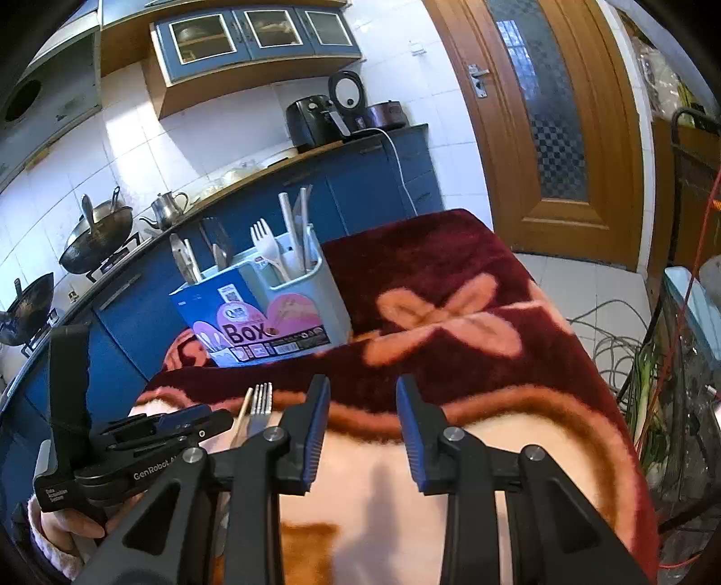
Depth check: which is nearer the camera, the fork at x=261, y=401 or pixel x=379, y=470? Pixel x=379, y=470.
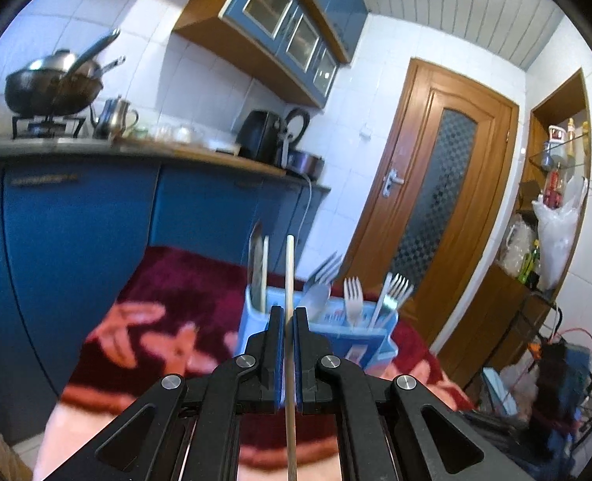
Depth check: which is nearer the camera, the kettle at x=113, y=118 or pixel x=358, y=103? The kettle at x=113, y=118.
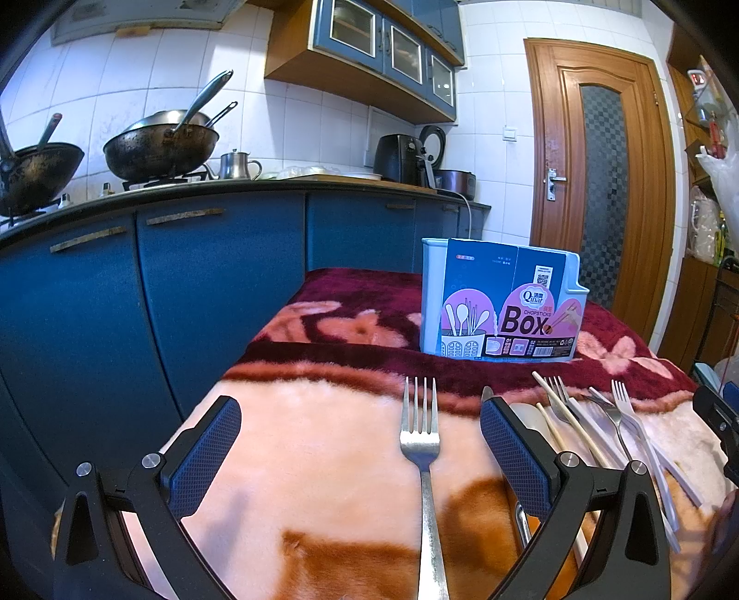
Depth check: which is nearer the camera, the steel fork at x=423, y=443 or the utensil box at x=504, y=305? The steel fork.
